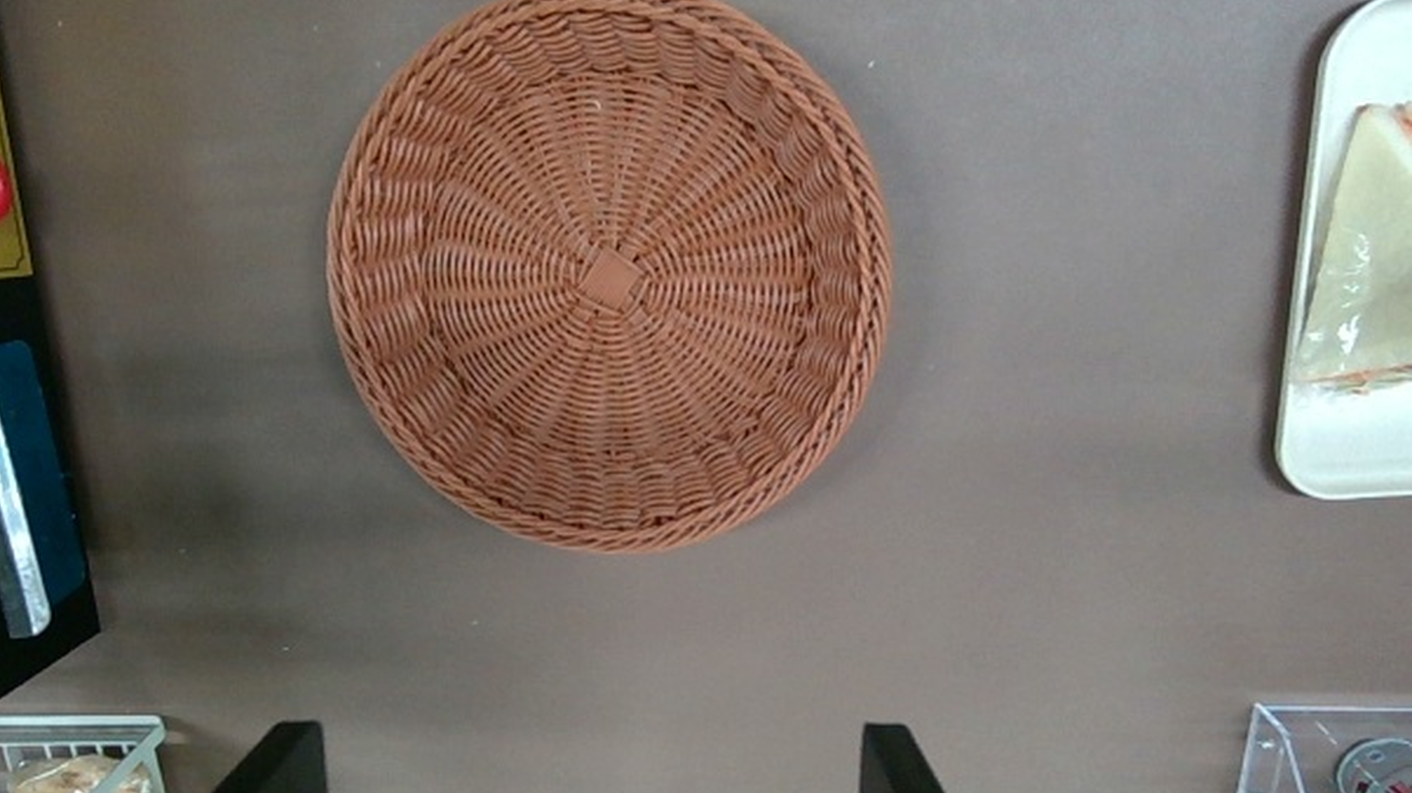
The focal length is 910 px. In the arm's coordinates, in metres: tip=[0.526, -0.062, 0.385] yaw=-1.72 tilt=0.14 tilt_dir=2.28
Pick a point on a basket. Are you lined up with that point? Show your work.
Basket: at (611, 245)
Where the gripper would land: (700, 364)
Offset right in the image ≈ -0.050 m
Offset up in the image ≈ 0.067 m
Image right, in the arm's axes = (cos(yaw), sin(yaw)) = (cos(-1.72), sin(-1.72)) = (-0.149, -0.989)
Image up, in the arm's axes = (-sin(yaw), cos(yaw)) = (0.989, -0.149)
Move = offset right · image right + offset up · image up = -0.050 · (-0.149, -0.989) + 0.067 · (0.989, -0.149) = (0.074, 0.039) m
New position = tip + move = (0.526, -0.062) + (0.074, 0.039) = (0.600, -0.023) m
Distance to move = √(0.074² + 0.039²) = 0.084 m
Lined up (within 0.02 m)? 0.084 ≥ 0.02, so no
